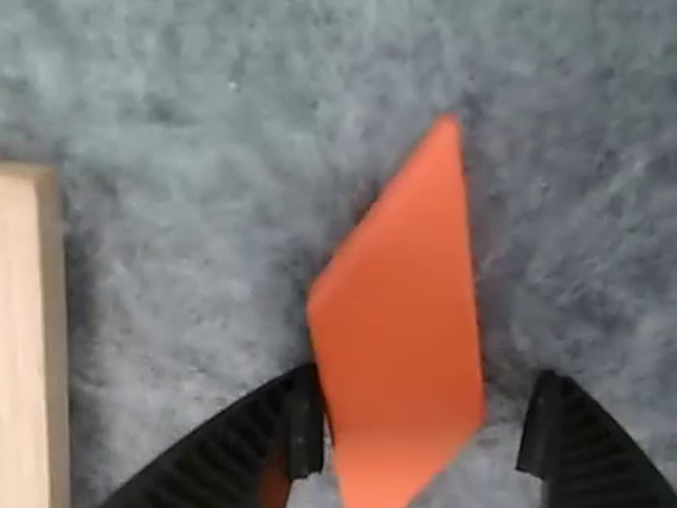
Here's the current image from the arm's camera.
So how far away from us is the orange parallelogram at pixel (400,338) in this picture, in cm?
11.7cm
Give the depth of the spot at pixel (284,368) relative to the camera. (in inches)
4.9in
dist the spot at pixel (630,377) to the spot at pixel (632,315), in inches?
0.5in
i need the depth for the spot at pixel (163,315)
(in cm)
12.3cm
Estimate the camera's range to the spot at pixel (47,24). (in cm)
10.7cm
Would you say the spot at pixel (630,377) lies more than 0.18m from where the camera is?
no
